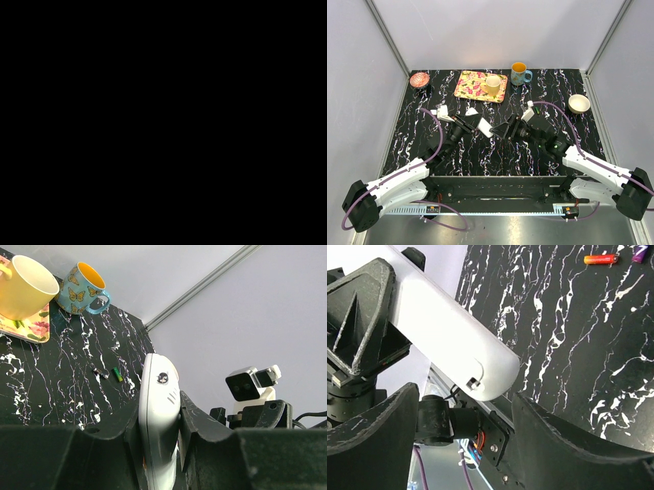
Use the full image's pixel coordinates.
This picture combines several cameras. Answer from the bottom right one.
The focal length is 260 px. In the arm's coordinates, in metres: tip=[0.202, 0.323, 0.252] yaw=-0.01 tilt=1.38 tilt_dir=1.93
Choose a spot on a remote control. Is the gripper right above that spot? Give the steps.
Remote control: at (443, 329)
Going straight down, the gripper lands at: (485, 402)
Error right in the picture ≈ 0.001 m
Error up in the picture ≈ 0.040 m
Picture right, in the arm's axes = (cos(yaw), sin(yaw)) = (cos(-0.01), sin(-0.01)) = (1.000, -0.010)
Picture up, in the arm's axes = (-sin(yaw), cos(yaw)) = (0.010, 1.000)
Move = error right * picture right + error up * picture up = 0.001 * (1.000, -0.010) + 0.040 * (0.010, 1.000) = (0.001, 0.040) m
New position = tip + move = (0.202, 0.323) + (0.001, 0.040) = (0.203, 0.363) m
Length of the move = sqrt(0.001^2 + 0.040^2) = 0.040 m
Lined up (within 0.02 m)? 0.040 >= 0.02, so no
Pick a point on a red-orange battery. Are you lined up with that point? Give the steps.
Red-orange battery: at (601, 259)
Going straight down, the gripper lands at: (485, 402)
Error right in the picture ≈ -0.030 m (as if seen from straight overhead; perspective puts the point's pixel right of the landing spot)
Error up in the picture ≈ 0.199 m
Picture right, in the arm's axes = (cos(yaw), sin(yaw)) = (cos(-0.01), sin(-0.01)) = (1.000, -0.010)
Picture up, in the arm's axes = (-sin(yaw), cos(yaw)) = (0.010, 1.000)
Move = error right * picture right + error up * picture up = -0.030 * (1.000, -0.010) + 0.199 * (0.010, 1.000) = (-0.028, 0.199) m
New position = tip + move = (0.202, 0.323) + (-0.028, 0.199) = (0.174, 0.522) m
Length of the move = sqrt((-0.028)^2 + 0.199^2) = 0.201 m
Lined up (within 0.02 m)? 0.201 >= 0.02, so no
